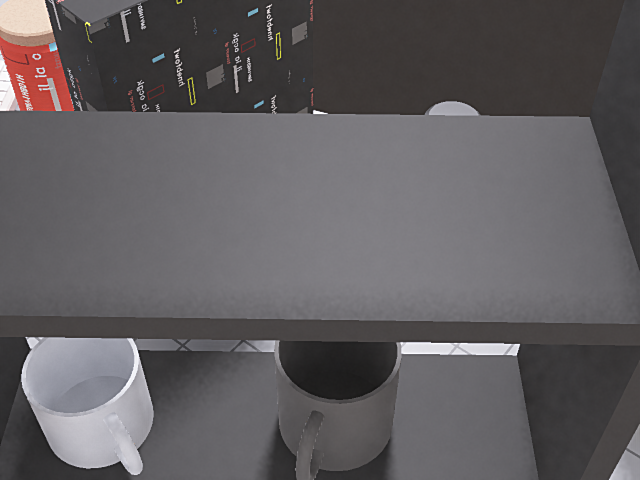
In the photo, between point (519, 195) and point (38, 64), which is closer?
point (519, 195)

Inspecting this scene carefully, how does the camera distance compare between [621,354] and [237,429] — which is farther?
[237,429]

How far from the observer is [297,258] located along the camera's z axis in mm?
436

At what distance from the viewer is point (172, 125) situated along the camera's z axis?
1.673 ft

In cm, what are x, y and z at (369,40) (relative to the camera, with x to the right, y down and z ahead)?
(7.9, -31.9, 132.8)

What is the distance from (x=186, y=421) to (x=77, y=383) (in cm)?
9.8

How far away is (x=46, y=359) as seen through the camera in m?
0.634

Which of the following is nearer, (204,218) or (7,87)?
(204,218)

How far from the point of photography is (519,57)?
3.809 feet

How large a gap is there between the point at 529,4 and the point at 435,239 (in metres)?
0.758

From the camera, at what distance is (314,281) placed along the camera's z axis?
0.425m

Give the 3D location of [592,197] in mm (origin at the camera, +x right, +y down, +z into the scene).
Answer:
(154, -24, 468)

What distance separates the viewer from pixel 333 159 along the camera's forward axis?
489 millimetres

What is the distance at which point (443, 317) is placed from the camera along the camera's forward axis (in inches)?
16.13

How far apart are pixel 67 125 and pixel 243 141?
110 mm

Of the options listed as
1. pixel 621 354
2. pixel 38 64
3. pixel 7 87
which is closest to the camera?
pixel 621 354

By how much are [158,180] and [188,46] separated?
0.468 feet

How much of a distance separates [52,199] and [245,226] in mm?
112

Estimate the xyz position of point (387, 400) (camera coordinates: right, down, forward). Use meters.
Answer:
(0.048, 0.114, 0.589)

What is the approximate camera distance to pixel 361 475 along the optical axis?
24.79 inches

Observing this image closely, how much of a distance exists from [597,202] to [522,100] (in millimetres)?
771

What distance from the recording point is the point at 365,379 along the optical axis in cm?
68.3

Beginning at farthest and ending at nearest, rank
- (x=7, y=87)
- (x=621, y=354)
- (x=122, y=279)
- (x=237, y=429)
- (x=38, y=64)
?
(x=7, y=87), (x=38, y=64), (x=237, y=429), (x=621, y=354), (x=122, y=279)
